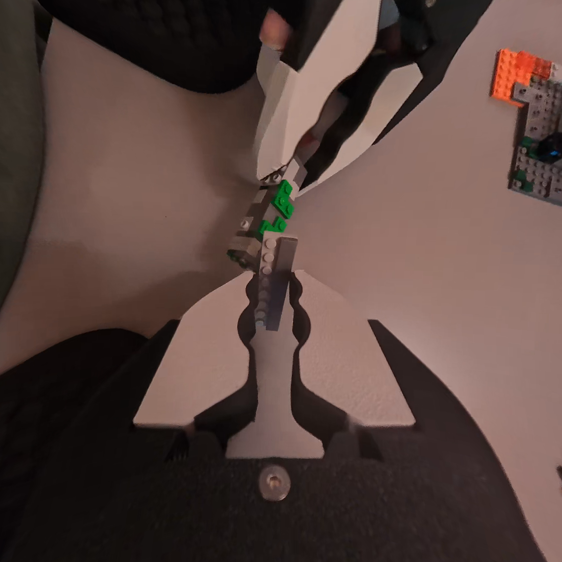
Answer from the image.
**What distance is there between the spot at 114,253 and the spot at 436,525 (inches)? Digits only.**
8.5

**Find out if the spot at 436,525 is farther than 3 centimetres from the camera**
yep

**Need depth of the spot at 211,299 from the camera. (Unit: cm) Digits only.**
10.4

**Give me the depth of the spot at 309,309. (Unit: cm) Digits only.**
10.0

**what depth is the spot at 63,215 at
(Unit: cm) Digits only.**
18.9

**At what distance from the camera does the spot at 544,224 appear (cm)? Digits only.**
24.7

